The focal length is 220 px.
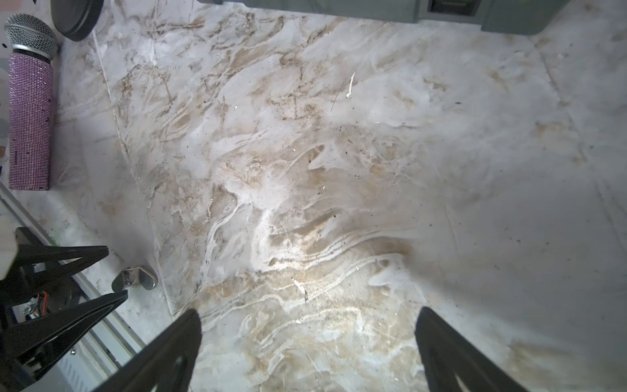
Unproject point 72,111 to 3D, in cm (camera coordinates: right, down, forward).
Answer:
(-35.5, -11.6, 32.9)

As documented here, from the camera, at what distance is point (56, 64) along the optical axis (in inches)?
13.92

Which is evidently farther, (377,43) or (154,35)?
(154,35)

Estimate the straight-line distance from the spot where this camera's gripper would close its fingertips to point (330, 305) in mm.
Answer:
81

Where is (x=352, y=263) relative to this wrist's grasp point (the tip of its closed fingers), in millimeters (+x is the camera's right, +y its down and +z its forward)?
(32, -3, 69)

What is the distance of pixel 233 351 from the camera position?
20.2 cm

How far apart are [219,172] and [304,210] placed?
9.7 centimetres

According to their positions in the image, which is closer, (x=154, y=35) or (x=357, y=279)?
(x=357, y=279)

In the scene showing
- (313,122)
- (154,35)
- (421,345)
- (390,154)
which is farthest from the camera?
(154,35)

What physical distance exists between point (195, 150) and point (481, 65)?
0.246 metres

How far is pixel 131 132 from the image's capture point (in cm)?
27.1

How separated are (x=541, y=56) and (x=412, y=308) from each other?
0.528ft

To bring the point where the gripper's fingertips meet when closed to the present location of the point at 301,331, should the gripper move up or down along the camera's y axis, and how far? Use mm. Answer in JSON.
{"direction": "down", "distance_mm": 52}

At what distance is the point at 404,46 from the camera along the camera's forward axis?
15.6 centimetres

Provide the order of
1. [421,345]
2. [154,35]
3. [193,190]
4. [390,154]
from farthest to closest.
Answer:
[154,35], [193,190], [390,154], [421,345]

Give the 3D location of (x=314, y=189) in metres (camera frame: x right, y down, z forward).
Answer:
(0.005, -0.004, 0.177)

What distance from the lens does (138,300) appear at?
25.5cm

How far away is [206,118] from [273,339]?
0.674 ft

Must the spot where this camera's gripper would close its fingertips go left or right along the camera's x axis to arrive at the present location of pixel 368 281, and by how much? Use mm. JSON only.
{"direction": "right", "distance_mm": 43}

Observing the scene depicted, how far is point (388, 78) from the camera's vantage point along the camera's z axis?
0.159m

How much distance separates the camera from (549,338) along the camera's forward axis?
0.399 feet

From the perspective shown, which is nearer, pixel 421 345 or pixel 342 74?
pixel 421 345

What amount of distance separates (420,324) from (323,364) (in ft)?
0.363

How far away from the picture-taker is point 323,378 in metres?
0.169

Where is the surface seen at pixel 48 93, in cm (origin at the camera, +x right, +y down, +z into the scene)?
(-39.9, -14.5, 33.6)

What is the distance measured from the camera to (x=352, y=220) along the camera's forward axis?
16.5 cm

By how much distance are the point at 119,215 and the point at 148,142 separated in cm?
9.6
